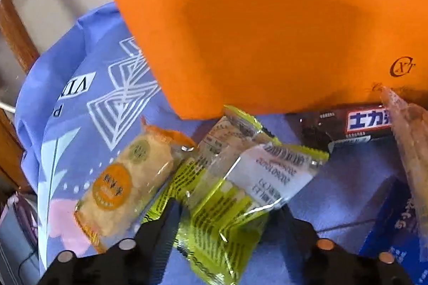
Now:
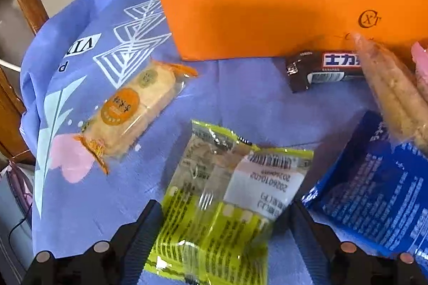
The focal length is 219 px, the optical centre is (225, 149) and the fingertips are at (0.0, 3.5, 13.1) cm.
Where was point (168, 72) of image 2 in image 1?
[161, 146]
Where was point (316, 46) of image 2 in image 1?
[338, 101]
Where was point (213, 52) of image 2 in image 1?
[214, 110]
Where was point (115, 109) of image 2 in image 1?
[107, 190]
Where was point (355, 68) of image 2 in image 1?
[383, 129]
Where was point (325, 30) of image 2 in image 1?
[350, 83]
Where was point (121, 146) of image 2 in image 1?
[117, 232]
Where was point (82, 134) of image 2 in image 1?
[77, 210]
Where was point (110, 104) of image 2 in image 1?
[101, 182]
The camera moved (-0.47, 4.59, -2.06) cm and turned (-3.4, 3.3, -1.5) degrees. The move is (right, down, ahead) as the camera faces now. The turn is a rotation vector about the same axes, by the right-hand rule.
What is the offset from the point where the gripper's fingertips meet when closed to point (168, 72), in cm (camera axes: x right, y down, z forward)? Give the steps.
Same point in image 1: (161, 146)
Lens distortion: too large to triangulate
Estimated depth ≈ 15.3 cm
Right of the camera ≈ -4.3 cm
Down from the camera ≈ -5.7 cm
Offset = (right, down, depth) - fingertips = (-4.3, -5.7, 15.3) - (0.0, 3.5, 13.1) = (-4.3, -9.2, 2.2) cm
Is that point where the fingertips would close? no
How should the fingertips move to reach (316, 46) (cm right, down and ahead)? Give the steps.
Same point in image 1: (338, 101)
Lens distortion: too large to triangulate
Estimated depth ≈ 15.5 cm
Right of the camera ≈ 7.5 cm
Down from the camera ≈ -8.4 cm
Offset = (right, down, depth) - fingertips = (7.5, -8.4, 15.5) - (0.0, 3.5, 13.1) = (7.5, -11.9, 2.4) cm
Is that point where the fingertips would close? no
